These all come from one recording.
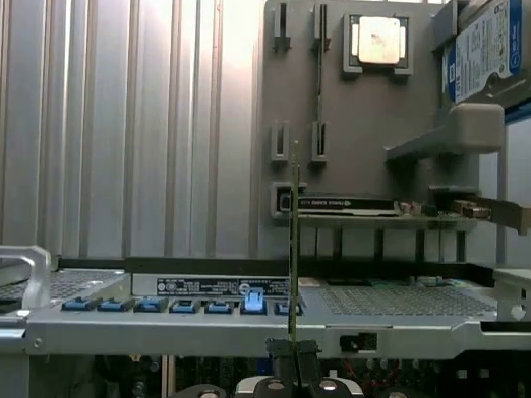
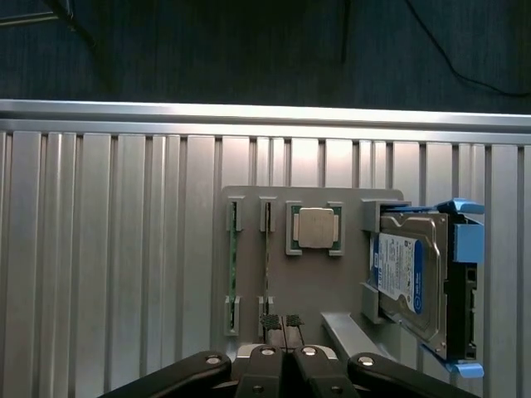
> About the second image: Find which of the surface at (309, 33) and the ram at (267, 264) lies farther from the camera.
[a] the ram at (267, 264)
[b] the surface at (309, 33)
b
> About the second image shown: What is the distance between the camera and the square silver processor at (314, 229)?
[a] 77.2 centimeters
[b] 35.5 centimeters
b
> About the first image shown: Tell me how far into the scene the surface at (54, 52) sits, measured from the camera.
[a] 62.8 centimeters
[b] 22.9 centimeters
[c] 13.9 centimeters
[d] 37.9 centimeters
d
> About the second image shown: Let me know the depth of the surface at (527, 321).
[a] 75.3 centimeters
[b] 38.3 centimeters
b
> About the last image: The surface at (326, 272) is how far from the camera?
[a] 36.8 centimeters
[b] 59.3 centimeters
a
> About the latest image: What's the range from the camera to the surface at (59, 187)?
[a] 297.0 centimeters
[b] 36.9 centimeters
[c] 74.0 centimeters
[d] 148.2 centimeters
b
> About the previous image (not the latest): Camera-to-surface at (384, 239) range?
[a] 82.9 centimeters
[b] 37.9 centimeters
b
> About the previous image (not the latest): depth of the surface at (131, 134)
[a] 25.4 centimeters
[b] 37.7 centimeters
b
